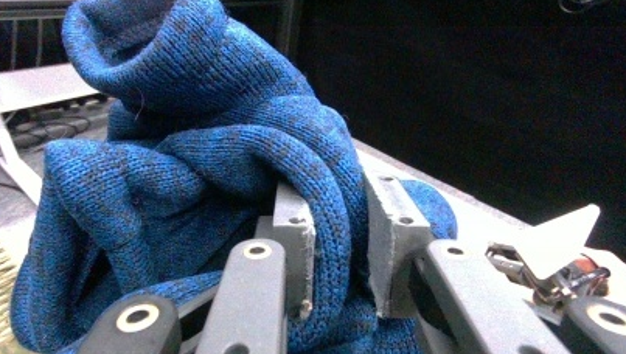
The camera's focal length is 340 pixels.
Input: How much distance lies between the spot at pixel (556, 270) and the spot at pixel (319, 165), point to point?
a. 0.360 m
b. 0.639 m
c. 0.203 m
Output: a.
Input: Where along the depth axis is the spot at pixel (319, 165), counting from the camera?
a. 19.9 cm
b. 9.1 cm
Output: b.
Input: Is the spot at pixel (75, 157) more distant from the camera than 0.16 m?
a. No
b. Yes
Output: a.
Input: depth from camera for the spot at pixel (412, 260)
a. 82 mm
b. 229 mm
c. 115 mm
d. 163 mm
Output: a.
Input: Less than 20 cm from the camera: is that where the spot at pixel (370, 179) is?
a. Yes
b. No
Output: a.
